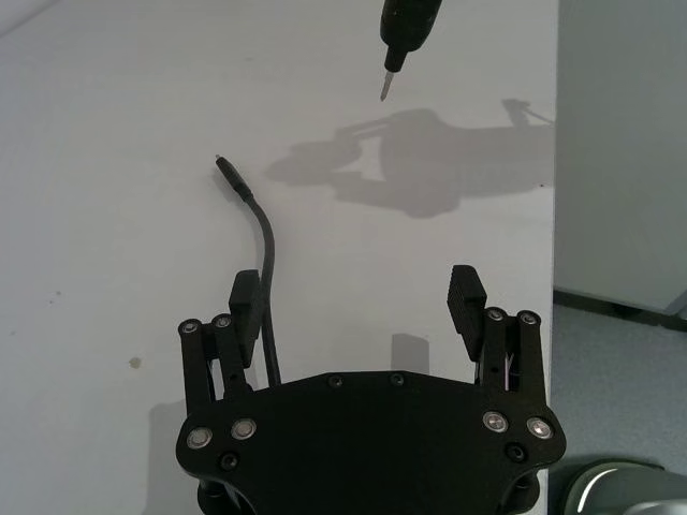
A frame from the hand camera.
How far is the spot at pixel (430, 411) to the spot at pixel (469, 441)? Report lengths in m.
0.011 meters
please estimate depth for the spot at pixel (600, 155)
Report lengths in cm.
79.9 centimeters
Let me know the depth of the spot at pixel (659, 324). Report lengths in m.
1.096 meters
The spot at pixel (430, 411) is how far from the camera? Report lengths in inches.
4.1 inches
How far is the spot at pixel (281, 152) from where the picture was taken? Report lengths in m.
0.281 meters
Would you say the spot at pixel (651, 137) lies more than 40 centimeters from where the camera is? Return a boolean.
true
